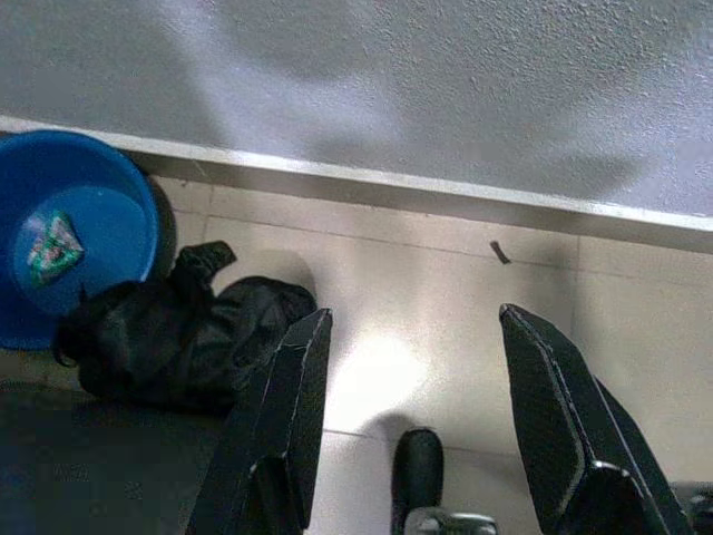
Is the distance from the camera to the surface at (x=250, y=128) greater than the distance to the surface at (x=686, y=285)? No
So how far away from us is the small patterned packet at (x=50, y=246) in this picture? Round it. About 64 centimeters
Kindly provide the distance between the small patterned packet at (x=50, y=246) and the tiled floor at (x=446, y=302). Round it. About 57 centimeters
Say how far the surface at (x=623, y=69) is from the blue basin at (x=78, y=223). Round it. About 72 centimeters
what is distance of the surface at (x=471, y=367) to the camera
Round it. About 67 centimeters
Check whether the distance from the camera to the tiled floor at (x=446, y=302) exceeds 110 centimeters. No
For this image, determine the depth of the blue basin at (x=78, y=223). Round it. About 70 centimeters
